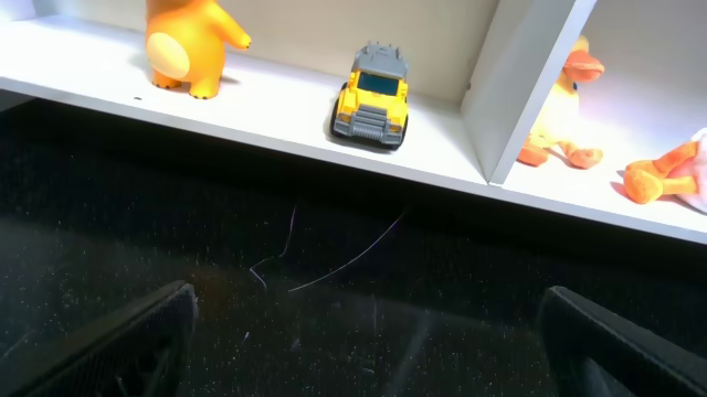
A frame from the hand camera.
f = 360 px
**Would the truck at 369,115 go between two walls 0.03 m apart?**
No.

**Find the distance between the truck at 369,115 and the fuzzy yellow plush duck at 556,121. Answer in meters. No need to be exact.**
It comes to 0.19 m.

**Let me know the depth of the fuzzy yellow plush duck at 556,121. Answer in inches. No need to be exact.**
Approximately 13 in.

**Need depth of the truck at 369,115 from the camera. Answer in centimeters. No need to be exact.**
Roughly 27 cm from the viewpoint.

